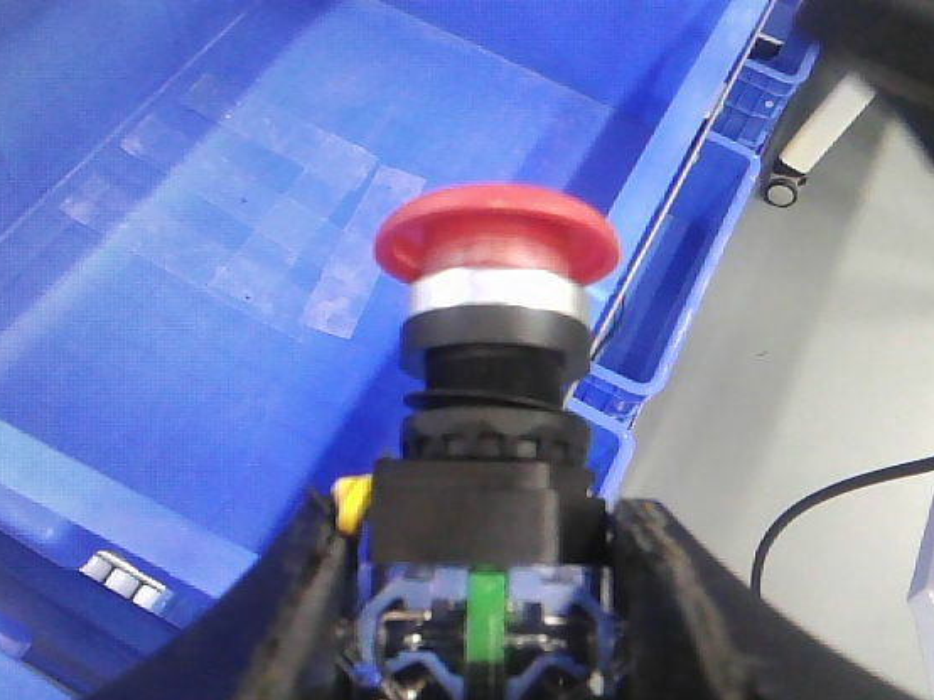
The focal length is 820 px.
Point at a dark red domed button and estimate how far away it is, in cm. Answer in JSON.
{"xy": [501, 223], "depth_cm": 11.9}
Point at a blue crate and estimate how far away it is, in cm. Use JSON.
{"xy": [176, 172], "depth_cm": 49.4}
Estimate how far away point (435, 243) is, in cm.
12.2
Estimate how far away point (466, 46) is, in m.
0.580
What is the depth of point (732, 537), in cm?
131.2
